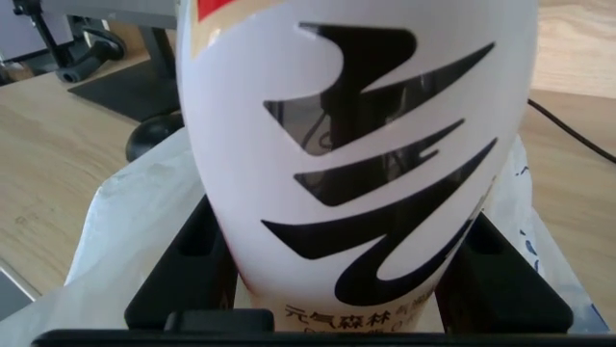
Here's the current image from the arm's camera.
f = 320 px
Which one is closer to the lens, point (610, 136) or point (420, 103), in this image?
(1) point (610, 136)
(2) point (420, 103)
2

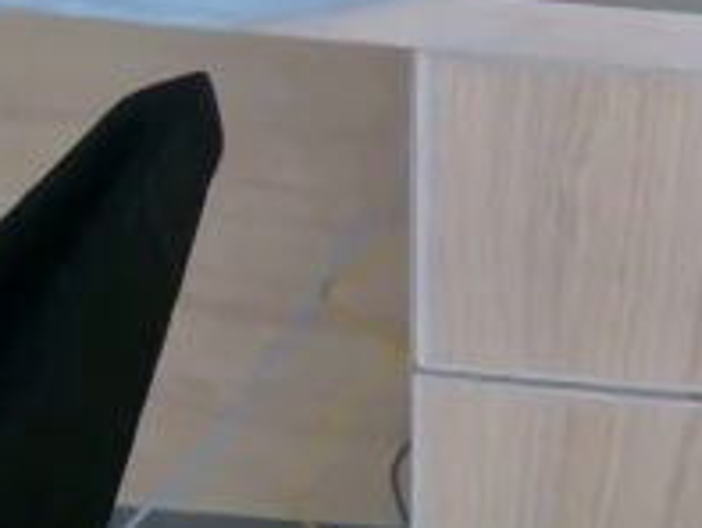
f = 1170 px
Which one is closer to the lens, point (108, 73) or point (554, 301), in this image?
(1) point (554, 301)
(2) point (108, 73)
1

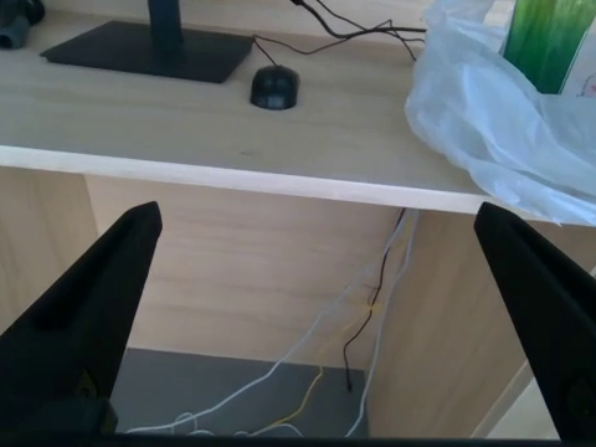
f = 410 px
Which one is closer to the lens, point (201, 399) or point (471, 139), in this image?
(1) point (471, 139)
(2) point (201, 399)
1

